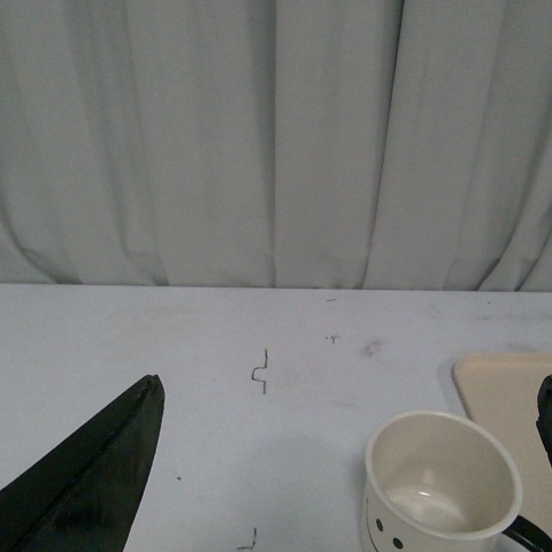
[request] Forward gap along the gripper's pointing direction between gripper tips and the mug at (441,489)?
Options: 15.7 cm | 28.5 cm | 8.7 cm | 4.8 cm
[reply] 15.7 cm
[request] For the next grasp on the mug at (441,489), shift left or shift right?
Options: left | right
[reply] right
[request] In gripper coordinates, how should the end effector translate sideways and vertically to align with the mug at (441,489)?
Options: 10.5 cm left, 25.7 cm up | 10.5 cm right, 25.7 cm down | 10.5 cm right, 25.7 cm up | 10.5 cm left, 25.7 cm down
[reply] 10.5 cm right, 25.7 cm down
